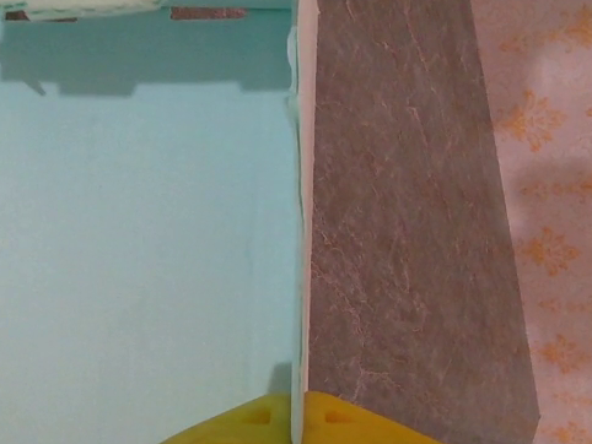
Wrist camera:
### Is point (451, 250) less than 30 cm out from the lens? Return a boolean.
false

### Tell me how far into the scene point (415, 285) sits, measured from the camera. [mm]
Depth: 340 mm.

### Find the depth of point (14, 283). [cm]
That's 12.0 cm.

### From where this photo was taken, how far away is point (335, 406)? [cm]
8.3 cm from the camera.

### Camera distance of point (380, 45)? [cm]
I'd say 30.4 cm.

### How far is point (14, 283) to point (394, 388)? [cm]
Close to 25.9 cm.

